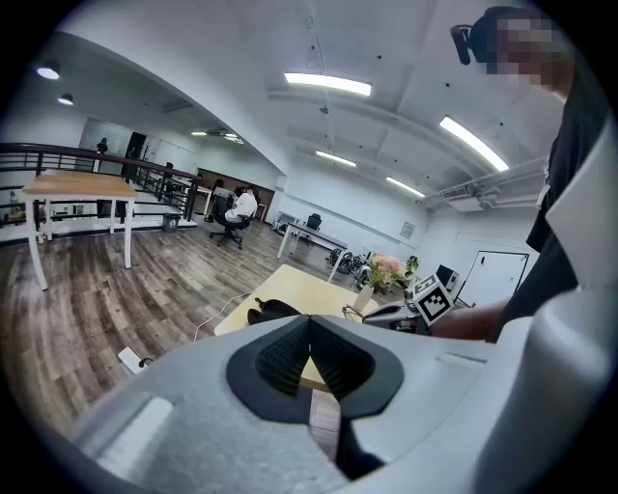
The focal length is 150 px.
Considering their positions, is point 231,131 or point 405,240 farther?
point 405,240

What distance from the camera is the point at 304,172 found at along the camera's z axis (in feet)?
17.663

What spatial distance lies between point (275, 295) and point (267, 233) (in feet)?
13.952

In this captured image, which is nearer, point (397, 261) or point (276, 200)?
point (397, 261)

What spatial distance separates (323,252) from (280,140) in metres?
4.189

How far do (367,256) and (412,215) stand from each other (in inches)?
97.77

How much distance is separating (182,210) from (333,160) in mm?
4911

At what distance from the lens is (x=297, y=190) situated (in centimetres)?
551.3

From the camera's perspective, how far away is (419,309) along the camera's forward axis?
230mm

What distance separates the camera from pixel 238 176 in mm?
5272

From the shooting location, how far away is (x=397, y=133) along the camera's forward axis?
8.289 feet

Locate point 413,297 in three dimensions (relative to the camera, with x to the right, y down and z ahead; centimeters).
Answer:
(21.3, 10.6, 24.9)

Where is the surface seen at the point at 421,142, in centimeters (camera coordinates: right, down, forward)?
(247.4, -228.0, 232.2)

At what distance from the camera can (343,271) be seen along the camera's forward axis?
145.07 inches

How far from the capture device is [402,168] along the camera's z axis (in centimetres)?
373.4

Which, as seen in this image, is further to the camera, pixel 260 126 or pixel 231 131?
pixel 260 126

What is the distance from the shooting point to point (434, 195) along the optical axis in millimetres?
3531
